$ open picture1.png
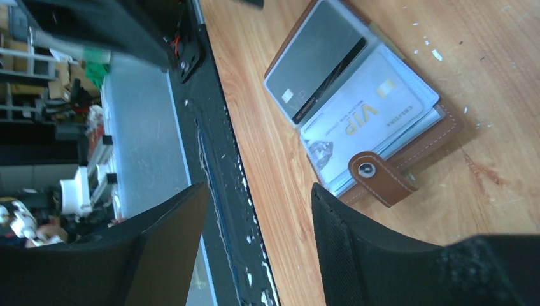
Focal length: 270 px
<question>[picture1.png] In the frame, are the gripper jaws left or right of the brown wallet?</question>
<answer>left</answer>
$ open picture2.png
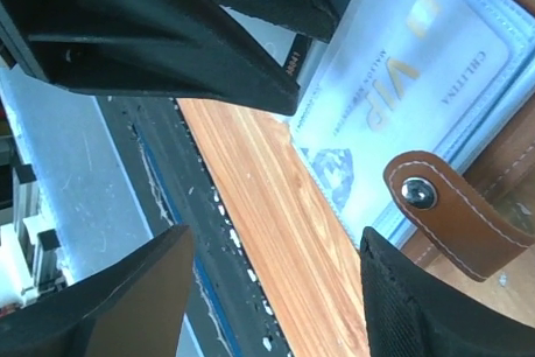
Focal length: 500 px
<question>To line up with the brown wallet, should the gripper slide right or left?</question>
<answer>right</answer>
